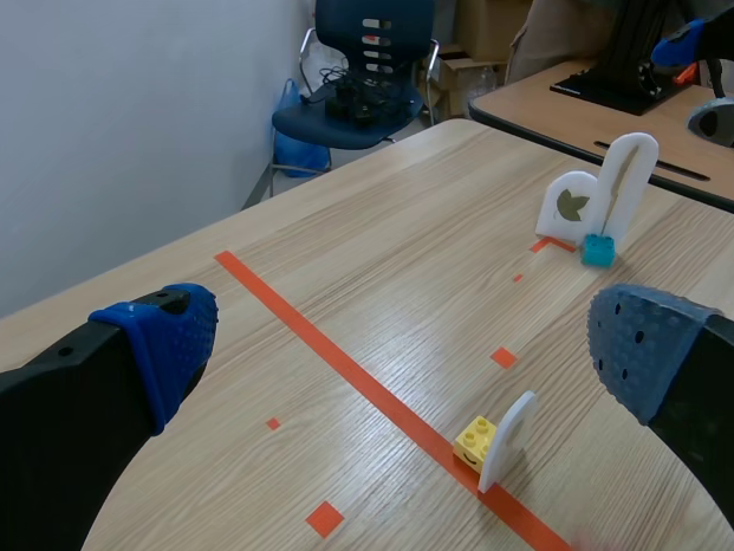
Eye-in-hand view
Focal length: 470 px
10 centimeters — is the yellow brick at pixel (478, 440) closer than that to the camera? Answer yes or no.
No
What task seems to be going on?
Possibly picking up or arranging small blocks with white panels
Say which is more distant from the camera: point (370, 512) or point (455, 27).
point (455, 27)
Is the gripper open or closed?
The gripper is open.
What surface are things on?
A light wood-grain table
